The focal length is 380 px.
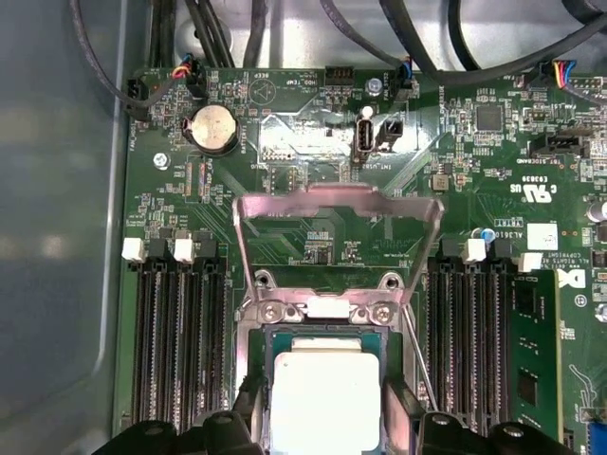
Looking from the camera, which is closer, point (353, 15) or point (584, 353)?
point (584, 353)

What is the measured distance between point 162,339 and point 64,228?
6.0 cm

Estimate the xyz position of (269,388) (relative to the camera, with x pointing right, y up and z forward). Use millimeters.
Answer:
(-13, -61, 147)

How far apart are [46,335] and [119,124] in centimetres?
9.1

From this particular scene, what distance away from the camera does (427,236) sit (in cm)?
16.3

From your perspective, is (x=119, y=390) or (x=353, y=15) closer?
(x=119, y=390)

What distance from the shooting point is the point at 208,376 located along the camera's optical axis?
0.158m

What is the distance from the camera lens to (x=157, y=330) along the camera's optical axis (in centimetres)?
15.9

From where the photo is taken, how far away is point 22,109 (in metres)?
0.110

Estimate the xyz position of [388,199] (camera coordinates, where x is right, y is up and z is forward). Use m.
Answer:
(0.037, 0.014, 0.164)

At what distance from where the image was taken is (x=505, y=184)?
0.540ft

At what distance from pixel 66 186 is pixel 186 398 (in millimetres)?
96

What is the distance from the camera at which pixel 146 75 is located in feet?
0.557

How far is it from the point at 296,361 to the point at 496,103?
0.142 meters

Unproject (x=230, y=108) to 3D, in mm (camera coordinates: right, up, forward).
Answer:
(-32, 56, 168)

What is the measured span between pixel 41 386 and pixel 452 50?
21.9 cm

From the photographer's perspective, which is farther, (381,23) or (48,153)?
(381,23)

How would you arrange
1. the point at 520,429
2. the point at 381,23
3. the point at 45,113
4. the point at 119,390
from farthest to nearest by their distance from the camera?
the point at 381,23
the point at 119,390
the point at 45,113
the point at 520,429

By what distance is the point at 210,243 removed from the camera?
148 millimetres

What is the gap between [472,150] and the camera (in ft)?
0.544

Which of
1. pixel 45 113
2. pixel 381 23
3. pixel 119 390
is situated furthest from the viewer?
pixel 381 23

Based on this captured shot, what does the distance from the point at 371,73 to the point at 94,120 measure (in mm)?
119

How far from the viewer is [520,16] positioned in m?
0.184
